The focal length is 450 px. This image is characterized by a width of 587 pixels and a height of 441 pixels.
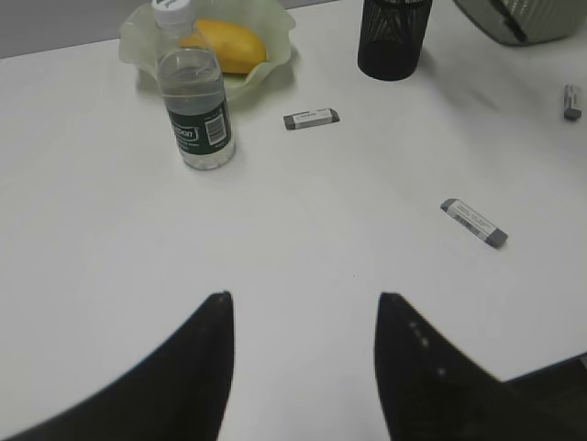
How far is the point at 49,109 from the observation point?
54.7 centimetres

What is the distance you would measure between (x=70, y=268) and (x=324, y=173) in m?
0.261

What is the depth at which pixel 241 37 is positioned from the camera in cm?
55.0

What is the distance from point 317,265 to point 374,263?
2.04 inches

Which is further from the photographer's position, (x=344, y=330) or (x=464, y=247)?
(x=464, y=247)

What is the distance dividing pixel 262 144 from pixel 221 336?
41.6cm

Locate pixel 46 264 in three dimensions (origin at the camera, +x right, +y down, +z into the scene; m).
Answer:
(-0.226, 0.055, 0.415)

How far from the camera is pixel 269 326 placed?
14.77 inches

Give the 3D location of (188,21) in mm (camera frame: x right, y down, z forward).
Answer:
(-86, -149, 372)

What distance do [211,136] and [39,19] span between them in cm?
33.5

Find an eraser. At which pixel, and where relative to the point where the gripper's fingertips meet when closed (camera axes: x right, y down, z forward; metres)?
(474, 223), offset (0.167, -0.017, 0.306)

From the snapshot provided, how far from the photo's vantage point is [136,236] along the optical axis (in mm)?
432

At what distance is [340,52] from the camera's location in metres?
0.612

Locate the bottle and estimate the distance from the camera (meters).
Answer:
(194, 105), 0.416 meters

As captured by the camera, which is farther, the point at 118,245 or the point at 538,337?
the point at 118,245

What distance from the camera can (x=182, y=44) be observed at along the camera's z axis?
15.12 inches

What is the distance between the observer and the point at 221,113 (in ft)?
1.443

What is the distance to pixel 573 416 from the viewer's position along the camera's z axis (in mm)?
331

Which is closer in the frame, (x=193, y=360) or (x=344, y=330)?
(x=193, y=360)
